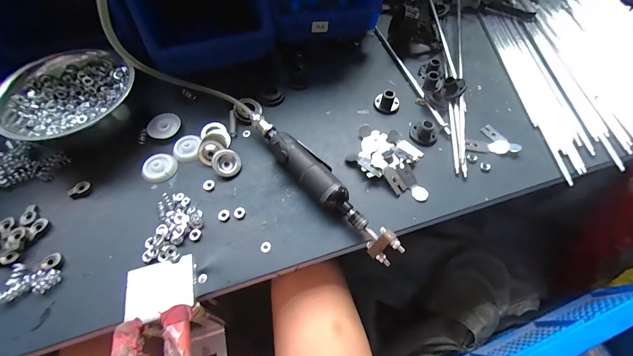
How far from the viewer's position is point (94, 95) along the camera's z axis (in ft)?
1.367

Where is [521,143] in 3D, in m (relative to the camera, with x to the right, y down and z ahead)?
(0.325, -0.055, 0.429)

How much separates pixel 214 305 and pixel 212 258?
0.141 metres

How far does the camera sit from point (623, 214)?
1.814 feet

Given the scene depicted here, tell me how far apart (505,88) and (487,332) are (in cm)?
46.7

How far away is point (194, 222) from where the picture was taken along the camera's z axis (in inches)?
14.02

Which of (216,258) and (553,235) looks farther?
(553,235)

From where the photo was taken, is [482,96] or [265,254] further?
[482,96]

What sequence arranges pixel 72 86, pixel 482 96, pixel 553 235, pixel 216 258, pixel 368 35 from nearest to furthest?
pixel 216 258 → pixel 72 86 → pixel 482 96 → pixel 368 35 → pixel 553 235

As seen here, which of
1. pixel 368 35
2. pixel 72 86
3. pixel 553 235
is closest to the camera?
pixel 72 86

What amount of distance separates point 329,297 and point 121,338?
0.786 ft

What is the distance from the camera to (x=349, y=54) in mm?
535

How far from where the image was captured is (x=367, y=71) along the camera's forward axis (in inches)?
20.17

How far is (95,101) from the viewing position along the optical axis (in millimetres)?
418

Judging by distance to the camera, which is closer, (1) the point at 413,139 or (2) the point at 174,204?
(2) the point at 174,204

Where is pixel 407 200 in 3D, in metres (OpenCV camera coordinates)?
(0.127, 0.031, 0.380)

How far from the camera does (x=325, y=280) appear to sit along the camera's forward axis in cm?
38.7

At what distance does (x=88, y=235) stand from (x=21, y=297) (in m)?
0.088

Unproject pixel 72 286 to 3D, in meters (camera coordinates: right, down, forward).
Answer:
(-0.301, 0.133, 0.334)

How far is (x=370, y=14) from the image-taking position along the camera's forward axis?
0.494 metres

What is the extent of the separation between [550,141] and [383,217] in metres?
0.306

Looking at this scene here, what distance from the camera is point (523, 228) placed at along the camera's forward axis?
0.909 meters

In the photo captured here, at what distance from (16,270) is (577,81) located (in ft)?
2.952
